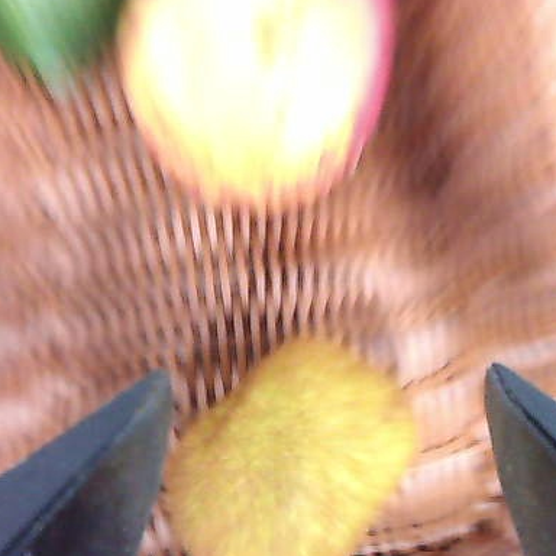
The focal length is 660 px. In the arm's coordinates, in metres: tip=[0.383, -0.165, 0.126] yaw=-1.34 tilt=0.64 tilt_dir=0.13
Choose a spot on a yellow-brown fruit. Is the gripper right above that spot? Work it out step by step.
Yellow-brown fruit: at (293, 461)
Going straight down, the gripper lands at: (322, 394)
Gap right in the picture ~ -0.007 m
Gap up in the picture ~ -0.016 m
Picture right, in the arm's axes = (cos(yaw), sin(yaw)) = (cos(-1.34), sin(-1.34)) = (0.229, -0.973)
Picture up, in the arm's axes = (-sin(yaw), cos(yaw)) = (0.973, 0.229)
Move = gap right * picture right + gap up * picture up = -0.007 * (0.229, -0.973) + (-0.016) * (0.973, 0.229) = (-0.017, 0.003) m
Goal = tip + move = (0.383, -0.165) + (-0.017, 0.003) = (0.366, -0.162) m
Length of the move = sqrt((-0.017)**2 + 0.003**2) = 0.017 m
Lined up (within 0.02 m)? 0.017 < 0.02, so yes
